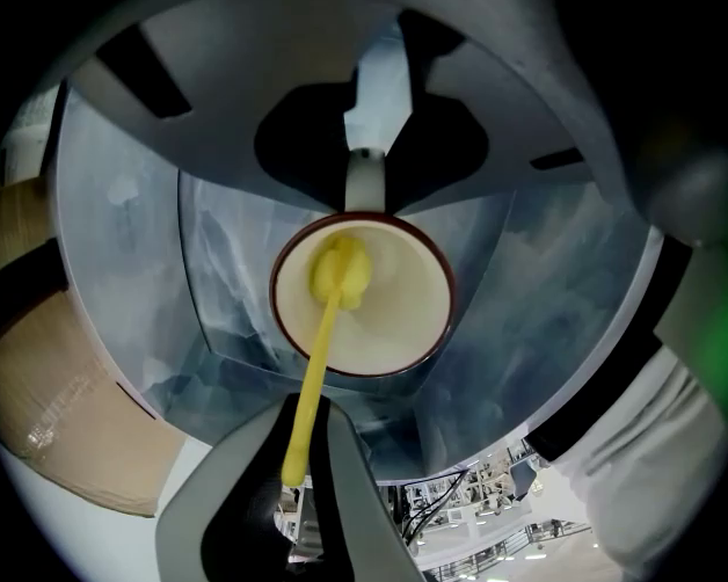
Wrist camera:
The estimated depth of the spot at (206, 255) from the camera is 6.3 inches.
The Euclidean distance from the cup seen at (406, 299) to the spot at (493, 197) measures 5.0 inches.
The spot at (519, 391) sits 3.3 inches from the camera.
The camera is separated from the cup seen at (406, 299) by 4.2 inches.
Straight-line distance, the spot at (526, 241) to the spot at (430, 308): 4.1 inches.
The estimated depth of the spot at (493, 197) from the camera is 4.9 inches.
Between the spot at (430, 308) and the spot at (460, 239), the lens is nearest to the spot at (430, 308).
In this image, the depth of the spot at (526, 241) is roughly 4.1 inches.
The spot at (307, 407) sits 2.3 inches from the camera.
